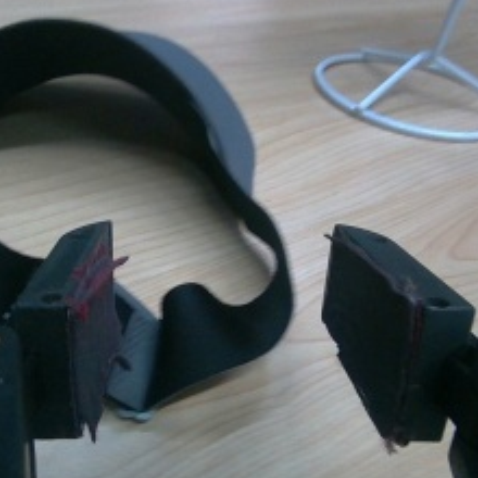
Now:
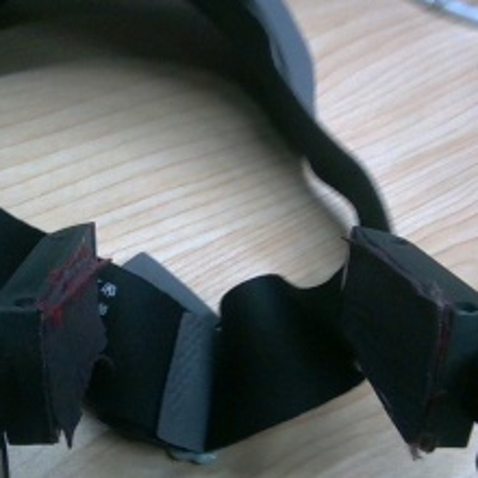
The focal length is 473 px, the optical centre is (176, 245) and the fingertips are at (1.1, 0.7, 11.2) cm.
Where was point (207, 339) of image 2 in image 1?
[151, 332]
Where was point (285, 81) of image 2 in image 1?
[218, 155]
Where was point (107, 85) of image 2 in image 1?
[90, 159]
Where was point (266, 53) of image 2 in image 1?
[205, 135]
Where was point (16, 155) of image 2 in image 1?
[15, 206]
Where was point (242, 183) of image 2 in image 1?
[190, 233]
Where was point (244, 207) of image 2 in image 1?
[190, 249]
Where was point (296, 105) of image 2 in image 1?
[227, 173]
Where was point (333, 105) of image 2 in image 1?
[267, 180]
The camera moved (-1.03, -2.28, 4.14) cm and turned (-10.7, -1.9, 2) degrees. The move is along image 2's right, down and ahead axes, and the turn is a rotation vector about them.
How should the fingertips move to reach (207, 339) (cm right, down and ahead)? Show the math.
In image 1: (151, 332)
Lens distortion: small
With the camera's turn undone = (151, 332) rotated by (10.7, 1.9, -2) degrees = (169, 243)
Shift in y = 243 − 339 = -96 px
Pixels from centre = 243 − 245 = -2 px
Depth = (focal length × move down − pixels from centre × move ahead) / shift = (473 × (-2.28) − (-2) × 4.14) / (-96) = (-1078.44 − (-8.28)) / (-96) = -1070.16 / (-96) = 11.1 cm
Right of the camera = (x − centre x) × depth / focal length = (207 − 176) × 11.1 / 473 = 0.7 cm
Down from the camera = (y − centre y) × depth / focal length = (339 − 245) × 11.1 / 473 = 2.2 cm
Offset = (right, down, depth) − fingertips = (0.7, 2.2, 11.1) − (1.1, 0.7, 11.2) = (-0.4, 1.5, -0.1) cm
Between the fingers? maybe
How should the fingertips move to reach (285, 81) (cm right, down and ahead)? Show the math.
In image 1: (218, 155)
Lens distortion: small
With the camera's turn undone = (218, 155) rotated by (10.7, 1.9, -2) degrees = (232, 57)
Shift in x = 232 − 285 = -53 px
Pixels from centre = 232 − 176 = 56 px
Depth = (focal length × move right − pixels from centre × move ahead) / shift = (473 × (-1.03) − 56 × 4.14) / (-53) = (-487.19 − 231.84) / (-53) = -719.03 / (-53) = 13.6 cm
Right of the camera = (x − centre x) × depth / focal length = (285 − 176) × 13.6 / 473 = 3.1 cm
Down from the camera = (y − centre y) × depth / focal length = (81 − 245) × 13.6 / 473 = -4.7 cm
Offset = (right, down, depth) − fingertips = (3.1, -4.7, 13.6) − (1.1, 0.7, 11.2) = (2.0, -5.4, 2.4) cm
Between the fingers? no
